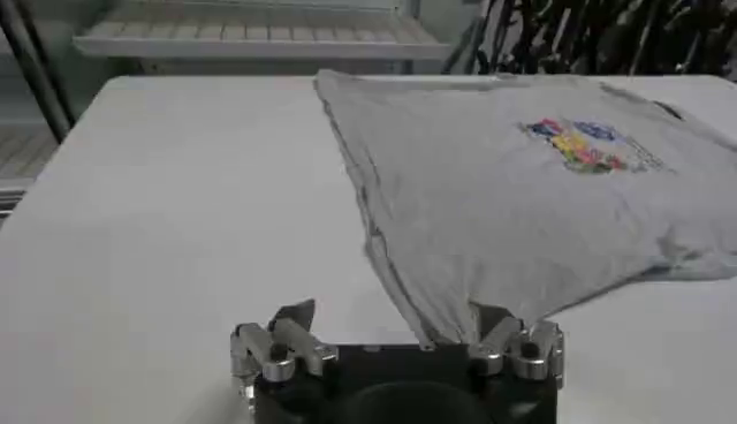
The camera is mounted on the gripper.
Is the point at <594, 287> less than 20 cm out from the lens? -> No
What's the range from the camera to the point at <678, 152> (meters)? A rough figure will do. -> Around 0.52 m
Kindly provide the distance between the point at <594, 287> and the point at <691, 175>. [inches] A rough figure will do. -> Around 12 in
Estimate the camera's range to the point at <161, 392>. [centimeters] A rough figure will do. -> Around 22 cm
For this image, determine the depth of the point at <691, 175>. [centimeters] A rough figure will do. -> Around 47 cm
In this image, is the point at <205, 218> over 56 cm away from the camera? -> No
